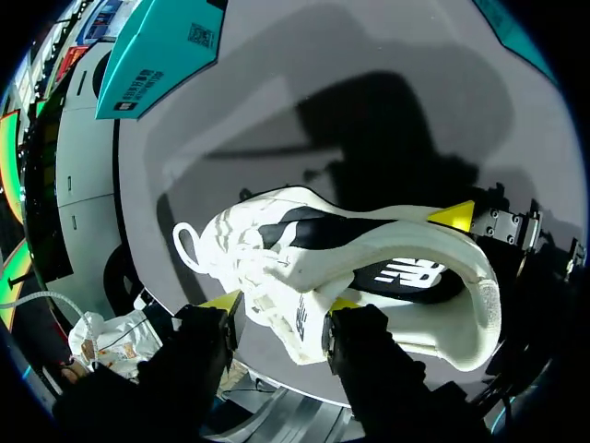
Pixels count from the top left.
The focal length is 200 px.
The point at (410, 99) has a depth from the camera of 4.8 inches.
The range from the camera to the point at (416, 97) is 4.7 inches.
Of the point at (128, 261) and the point at (333, 208), the one with the larger depth is the point at (128, 261).
The point at (188, 296) sits 15.7 inches from the camera.
